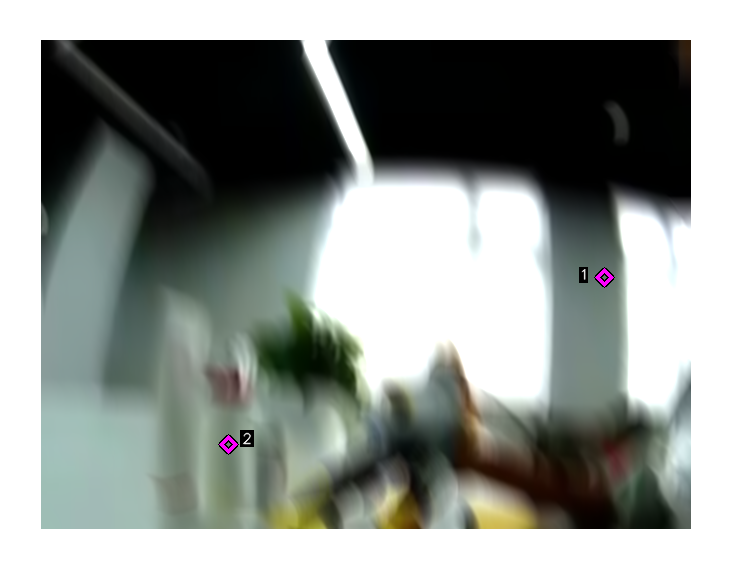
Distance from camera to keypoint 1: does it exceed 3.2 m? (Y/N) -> N
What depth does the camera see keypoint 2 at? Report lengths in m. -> 0.30 m
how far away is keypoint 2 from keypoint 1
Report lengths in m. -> 2.75 m
